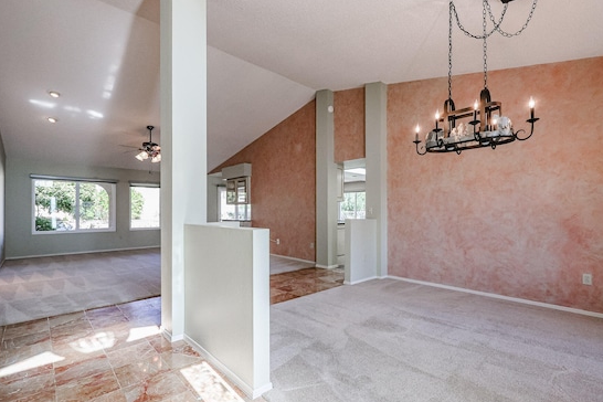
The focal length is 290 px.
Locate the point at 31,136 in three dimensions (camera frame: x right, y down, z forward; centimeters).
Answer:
(-539, -128, 599)

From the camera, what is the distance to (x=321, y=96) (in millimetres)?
5817

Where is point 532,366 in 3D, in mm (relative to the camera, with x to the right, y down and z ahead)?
(1748, 1249, 2140)

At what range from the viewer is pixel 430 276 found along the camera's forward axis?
4.49 metres

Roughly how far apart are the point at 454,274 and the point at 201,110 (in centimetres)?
400

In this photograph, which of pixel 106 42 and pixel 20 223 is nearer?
pixel 106 42

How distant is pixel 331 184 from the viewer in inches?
227

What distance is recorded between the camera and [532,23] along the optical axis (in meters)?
2.98

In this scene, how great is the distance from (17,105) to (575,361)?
7.82 metres

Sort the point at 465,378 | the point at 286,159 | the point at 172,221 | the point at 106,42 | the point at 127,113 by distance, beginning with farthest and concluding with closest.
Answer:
the point at 286,159 → the point at 127,113 → the point at 106,42 → the point at 172,221 → the point at 465,378

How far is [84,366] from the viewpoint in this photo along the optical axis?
7.02 ft

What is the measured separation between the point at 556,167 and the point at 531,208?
54cm

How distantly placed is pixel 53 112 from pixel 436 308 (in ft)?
22.3

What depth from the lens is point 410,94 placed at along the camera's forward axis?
4.75 m

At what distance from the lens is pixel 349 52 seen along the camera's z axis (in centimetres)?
407

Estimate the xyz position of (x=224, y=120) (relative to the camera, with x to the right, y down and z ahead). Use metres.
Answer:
(-1.66, -1.73, 6.47)

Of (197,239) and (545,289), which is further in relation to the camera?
(545,289)

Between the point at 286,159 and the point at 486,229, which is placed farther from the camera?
the point at 286,159

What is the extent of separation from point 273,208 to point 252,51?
3.73m

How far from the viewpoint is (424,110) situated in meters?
4.58

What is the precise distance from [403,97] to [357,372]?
4.22 m

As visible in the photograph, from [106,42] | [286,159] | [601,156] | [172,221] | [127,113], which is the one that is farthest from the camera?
[286,159]

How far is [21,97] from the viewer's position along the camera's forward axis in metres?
4.72
